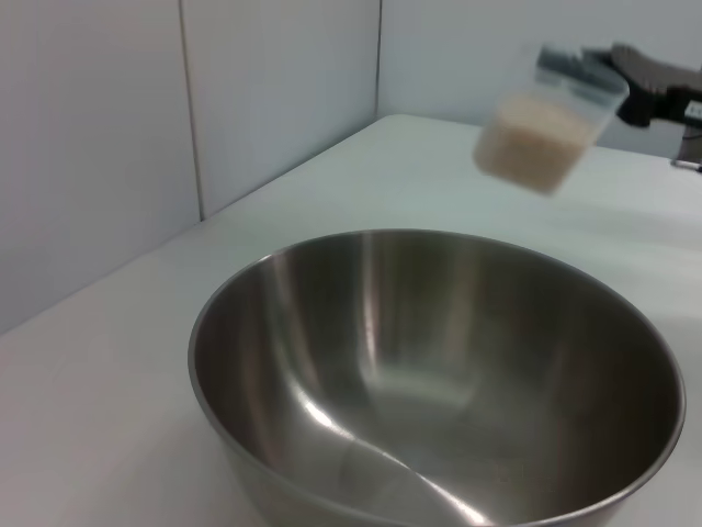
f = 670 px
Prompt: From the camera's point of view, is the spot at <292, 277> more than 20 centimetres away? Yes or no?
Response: Yes

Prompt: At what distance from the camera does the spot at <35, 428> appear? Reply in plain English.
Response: 37.8 centimetres or so.

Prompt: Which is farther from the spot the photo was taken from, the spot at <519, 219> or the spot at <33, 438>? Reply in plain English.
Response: The spot at <519, 219> sits farther back.

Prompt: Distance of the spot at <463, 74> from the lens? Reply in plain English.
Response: About 85.5 centimetres.

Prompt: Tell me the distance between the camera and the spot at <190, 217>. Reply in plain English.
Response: It's roughly 59.4 centimetres from the lens.

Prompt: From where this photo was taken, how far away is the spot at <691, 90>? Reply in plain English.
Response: That's 43.0 centimetres.

